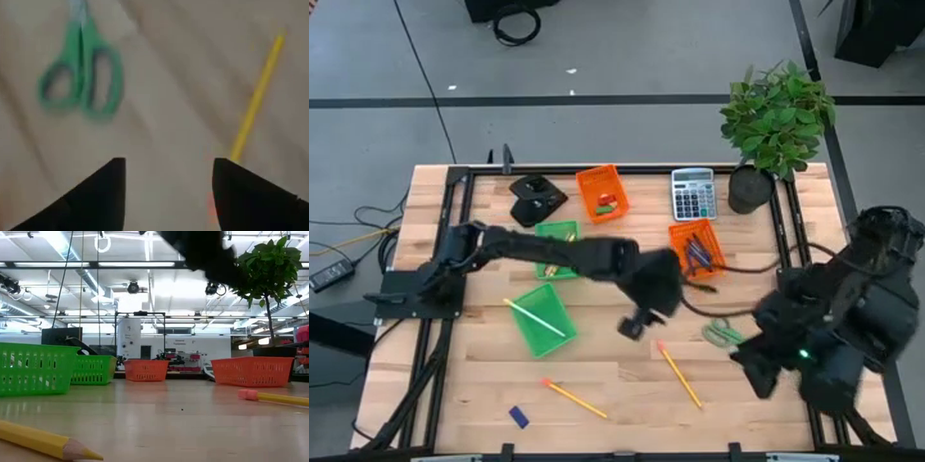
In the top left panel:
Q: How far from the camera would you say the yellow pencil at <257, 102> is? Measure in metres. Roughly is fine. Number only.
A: 0.26
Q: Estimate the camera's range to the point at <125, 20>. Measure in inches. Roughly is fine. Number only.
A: 12
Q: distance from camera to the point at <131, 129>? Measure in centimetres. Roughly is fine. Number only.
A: 27
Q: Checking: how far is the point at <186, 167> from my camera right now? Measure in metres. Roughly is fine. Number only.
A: 0.25
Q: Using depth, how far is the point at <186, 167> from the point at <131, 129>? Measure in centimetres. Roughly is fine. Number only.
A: 6
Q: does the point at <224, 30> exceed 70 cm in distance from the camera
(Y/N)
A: N.
